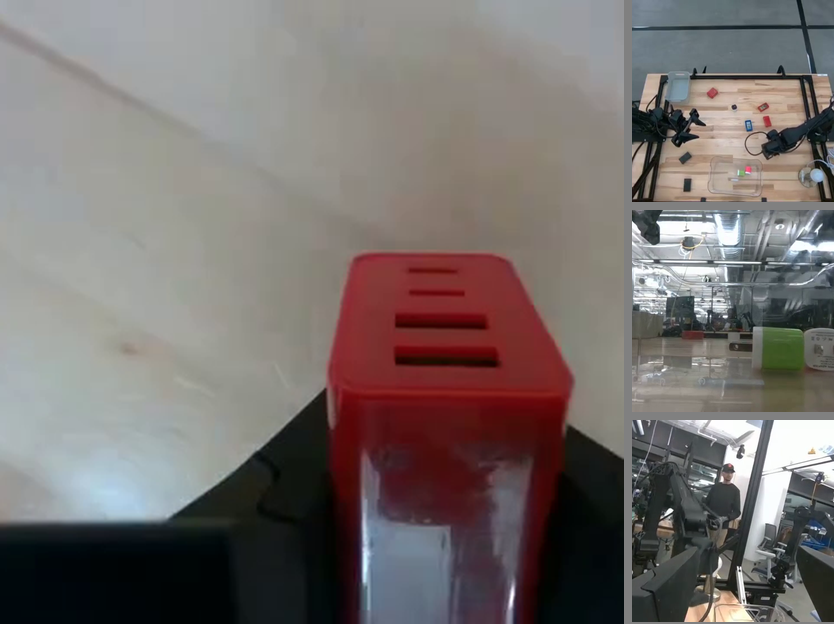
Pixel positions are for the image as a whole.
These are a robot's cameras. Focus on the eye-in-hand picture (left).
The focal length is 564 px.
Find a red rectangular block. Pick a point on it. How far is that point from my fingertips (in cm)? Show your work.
Where the fingertips would meet: at (421, 411), depth ≈ 10.9 cm
Red rectangular block: at (446, 390), depth ≈ 6.4 cm
Forward = object depth - fingertip depth = 6.4 - 10.9 = -4.5 cm
Right of the fingertips ≈ -0.1 cm
Down from the fingertips ≈ -1.0 cm
Total distance = √(forward² + right² + down²) = √((-4.5)² + (-0.1)² + (-1.0)²) = 4.6 cm
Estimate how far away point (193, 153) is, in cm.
10.9
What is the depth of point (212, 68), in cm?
10.3
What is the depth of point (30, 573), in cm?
3.5
